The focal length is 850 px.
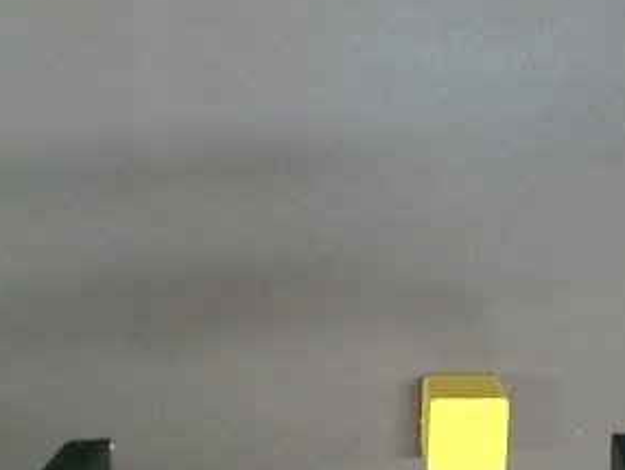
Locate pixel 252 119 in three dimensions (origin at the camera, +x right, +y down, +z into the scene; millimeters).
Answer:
(-38, -75, 553)

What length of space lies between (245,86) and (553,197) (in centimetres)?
21.6

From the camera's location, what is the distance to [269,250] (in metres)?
0.566

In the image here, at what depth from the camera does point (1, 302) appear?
0.580 metres

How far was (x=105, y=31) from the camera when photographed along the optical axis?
54.8 centimetres

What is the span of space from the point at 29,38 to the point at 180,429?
0.892 feet

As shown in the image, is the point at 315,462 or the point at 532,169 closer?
the point at 532,169

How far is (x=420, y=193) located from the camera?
55.6 centimetres

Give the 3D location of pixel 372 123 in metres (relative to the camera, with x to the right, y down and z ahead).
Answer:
(0.040, -0.073, 0.550)

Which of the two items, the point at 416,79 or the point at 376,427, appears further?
the point at 376,427

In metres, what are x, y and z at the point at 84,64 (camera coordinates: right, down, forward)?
(-0.145, -0.110, 0.552)

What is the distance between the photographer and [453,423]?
0.529m

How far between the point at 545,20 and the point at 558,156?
0.090 m

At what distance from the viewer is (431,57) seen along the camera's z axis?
1.773 ft

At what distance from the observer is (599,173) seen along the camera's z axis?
1.797 feet

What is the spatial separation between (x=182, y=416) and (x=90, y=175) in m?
0.169

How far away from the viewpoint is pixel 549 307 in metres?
0.564

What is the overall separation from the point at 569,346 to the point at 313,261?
0.182 metres

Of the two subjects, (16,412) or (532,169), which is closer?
(532,169)

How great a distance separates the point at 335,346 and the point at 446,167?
14.0 cm

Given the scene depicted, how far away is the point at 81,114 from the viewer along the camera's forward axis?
0.557m
